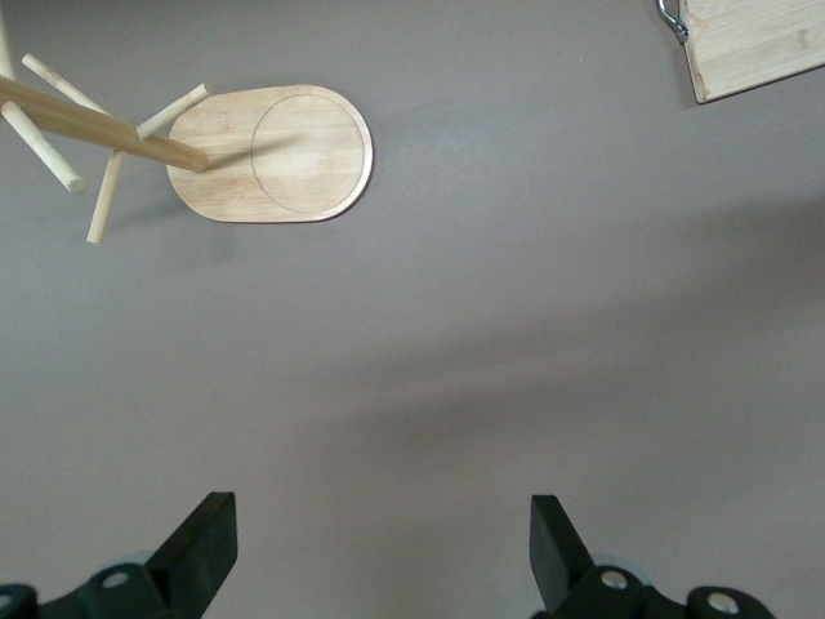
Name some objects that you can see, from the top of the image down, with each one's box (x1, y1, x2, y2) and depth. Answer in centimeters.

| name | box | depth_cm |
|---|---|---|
| wooden mug tree | [0, 12, 373, 244] | 51.7 |
| wooden tray | [168, 85, 373, 223] | 51.7 |

